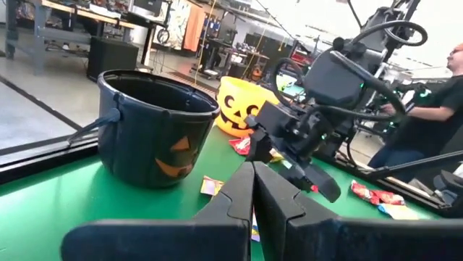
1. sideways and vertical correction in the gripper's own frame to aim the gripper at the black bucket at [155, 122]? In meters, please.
0.102 to the left; 0.026 down
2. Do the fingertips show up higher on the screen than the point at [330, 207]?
yes
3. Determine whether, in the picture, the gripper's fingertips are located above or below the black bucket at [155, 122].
below
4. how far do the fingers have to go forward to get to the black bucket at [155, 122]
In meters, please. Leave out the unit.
0.164
